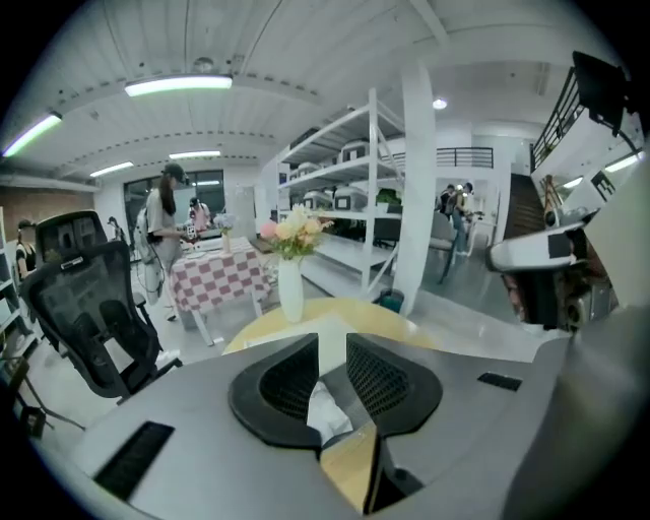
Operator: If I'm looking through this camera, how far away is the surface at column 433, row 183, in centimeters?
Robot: around 115.9 cm
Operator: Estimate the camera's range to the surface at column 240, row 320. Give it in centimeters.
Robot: around 144.5 cm
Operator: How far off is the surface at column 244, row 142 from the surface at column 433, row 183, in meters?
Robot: around 4.031 m
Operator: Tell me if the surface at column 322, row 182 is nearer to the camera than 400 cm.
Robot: yep
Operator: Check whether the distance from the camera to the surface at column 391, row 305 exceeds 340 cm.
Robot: nope
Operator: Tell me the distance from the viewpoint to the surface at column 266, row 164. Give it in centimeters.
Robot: around 458.9 cm
